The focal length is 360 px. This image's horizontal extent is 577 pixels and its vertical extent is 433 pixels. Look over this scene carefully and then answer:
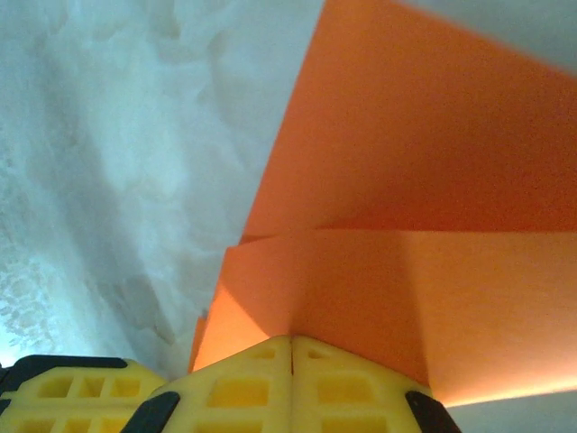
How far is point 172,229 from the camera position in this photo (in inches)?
4.71

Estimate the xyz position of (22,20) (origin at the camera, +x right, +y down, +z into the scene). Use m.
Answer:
(-0.121, -0.091, 0.159)

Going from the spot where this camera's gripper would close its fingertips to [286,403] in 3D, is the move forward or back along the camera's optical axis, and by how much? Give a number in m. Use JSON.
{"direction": "back", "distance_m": 0.033}

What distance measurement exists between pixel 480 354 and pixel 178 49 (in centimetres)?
10.0

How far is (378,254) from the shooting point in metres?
0.06

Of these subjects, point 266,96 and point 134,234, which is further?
point 134,234

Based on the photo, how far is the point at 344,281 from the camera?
0.07 meters

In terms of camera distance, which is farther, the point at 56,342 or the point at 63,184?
the point at 56,342

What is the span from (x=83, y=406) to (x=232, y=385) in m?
0.09

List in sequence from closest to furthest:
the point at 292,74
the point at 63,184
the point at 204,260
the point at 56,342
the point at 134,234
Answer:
the point at 292,74 < the point at 204,260 < the point at 134,234 < the point at 63,184 < the point at 56,342

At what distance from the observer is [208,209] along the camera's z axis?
4.11 inches

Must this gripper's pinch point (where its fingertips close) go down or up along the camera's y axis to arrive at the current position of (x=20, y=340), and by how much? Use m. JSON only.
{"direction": "down", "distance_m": 0.085}

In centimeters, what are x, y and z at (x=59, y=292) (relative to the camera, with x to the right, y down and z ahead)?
(-14.7, 4.6, 22.5)

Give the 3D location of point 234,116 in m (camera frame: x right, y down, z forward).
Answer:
(-0.013, -0.026, 0.089)

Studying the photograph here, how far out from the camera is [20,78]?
178 mm

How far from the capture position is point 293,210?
0.255ft

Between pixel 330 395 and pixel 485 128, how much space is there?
0.06m

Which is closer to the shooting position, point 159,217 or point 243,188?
point 243,188

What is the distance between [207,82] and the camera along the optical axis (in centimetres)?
9.2

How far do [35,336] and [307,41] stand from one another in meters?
0.35

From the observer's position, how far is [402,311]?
6.3cm

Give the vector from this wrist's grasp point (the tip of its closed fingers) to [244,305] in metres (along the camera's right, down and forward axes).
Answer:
(-0.013, -0.012, 0.006)

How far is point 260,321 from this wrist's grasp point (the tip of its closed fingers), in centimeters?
1.2

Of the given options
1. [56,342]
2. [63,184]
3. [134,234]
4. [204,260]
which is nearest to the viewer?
[204,260]

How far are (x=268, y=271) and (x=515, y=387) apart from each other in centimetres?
5.5

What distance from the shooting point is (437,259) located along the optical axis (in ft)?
0.19

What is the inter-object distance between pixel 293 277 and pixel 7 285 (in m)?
0.36
